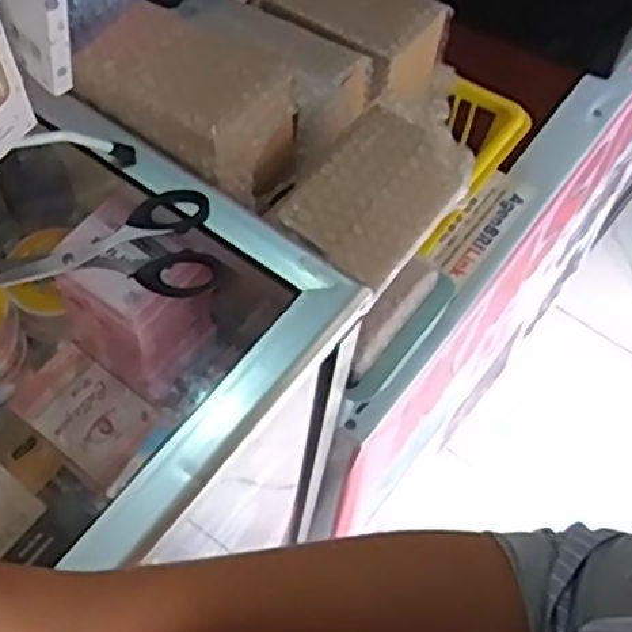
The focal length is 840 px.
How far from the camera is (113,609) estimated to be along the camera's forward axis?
0.348 metres

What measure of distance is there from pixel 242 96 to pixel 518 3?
48.5 cm

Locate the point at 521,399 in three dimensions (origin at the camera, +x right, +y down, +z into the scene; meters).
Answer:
(0.418, 0.174, 1.803)

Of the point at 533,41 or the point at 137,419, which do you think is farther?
the point at 533,41

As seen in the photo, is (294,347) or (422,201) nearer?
(294,347)

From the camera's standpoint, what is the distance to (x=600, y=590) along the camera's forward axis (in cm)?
37.3

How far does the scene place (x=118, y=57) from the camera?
1.755ft

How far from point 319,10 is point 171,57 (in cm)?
18.4

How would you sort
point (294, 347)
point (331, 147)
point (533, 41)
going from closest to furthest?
1. point (294, 347)
2. point (331, 147)
3. point (533, 41)

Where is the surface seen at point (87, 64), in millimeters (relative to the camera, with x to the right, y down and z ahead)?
(-150, -164, 540)

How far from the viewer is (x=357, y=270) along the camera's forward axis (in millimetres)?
534

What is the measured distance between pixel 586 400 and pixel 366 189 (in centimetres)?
129.6

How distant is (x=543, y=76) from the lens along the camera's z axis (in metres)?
0.924

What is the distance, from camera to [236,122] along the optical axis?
1.642 feet

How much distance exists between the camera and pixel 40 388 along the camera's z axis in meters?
0.630

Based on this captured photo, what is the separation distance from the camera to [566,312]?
163.1cm

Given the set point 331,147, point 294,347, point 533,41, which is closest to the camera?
point 294,347

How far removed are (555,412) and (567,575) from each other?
143.0 centimetres

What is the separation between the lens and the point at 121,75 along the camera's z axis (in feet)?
1.731

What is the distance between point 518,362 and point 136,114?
53.95 inches

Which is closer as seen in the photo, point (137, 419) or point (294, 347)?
point (294, 347)

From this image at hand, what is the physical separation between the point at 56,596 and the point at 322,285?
22.3 centimetres

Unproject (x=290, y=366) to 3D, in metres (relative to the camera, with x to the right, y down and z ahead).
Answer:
(-0.015, 0.028, 0.468)
